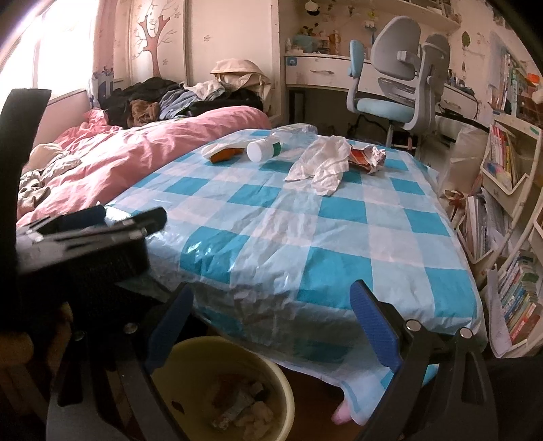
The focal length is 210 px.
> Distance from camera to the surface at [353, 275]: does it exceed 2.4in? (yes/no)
Yes
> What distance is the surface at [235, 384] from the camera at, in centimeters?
38.3cm
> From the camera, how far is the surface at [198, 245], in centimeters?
18.6cm
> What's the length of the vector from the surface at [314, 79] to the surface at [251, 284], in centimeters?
119.4cm
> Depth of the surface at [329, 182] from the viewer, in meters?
0.286m
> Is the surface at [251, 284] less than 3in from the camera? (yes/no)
No
